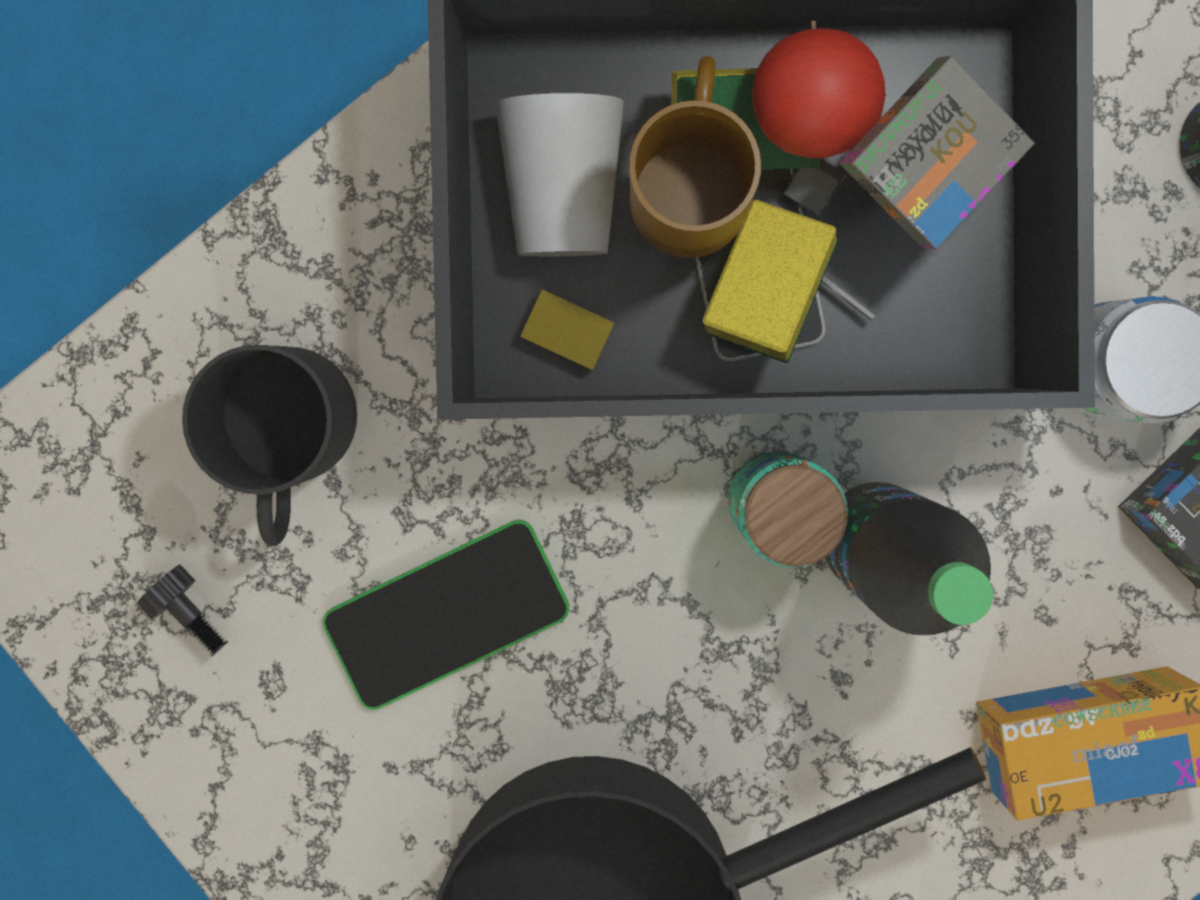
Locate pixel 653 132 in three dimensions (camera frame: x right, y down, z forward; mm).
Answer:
(31, -183, 1037)

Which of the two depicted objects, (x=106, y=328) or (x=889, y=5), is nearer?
(x=889, y=5)

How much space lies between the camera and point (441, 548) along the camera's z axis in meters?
1.22

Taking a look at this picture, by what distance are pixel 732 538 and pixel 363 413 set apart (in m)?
0.26

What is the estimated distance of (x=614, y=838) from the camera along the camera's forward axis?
122.1cm

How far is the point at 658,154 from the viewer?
3.655 feet

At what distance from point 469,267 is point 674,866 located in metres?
0.43

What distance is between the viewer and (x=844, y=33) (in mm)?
1059

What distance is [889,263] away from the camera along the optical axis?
3.945 ft

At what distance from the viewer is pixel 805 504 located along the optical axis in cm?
108.0

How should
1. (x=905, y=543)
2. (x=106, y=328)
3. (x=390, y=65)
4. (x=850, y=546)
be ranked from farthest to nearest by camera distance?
(x=390, y=65), (x=106, y=328), (x=850, y=546), (x=905, y=543)

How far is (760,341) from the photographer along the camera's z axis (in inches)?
43.21

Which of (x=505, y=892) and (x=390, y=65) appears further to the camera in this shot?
(x=390, y=65)

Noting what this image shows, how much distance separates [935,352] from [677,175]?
22.5 cm

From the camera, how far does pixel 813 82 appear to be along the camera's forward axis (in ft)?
3.41

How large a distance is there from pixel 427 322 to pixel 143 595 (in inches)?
10.22

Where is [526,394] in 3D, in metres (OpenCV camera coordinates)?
(-0.049, -0.037, 1.209)
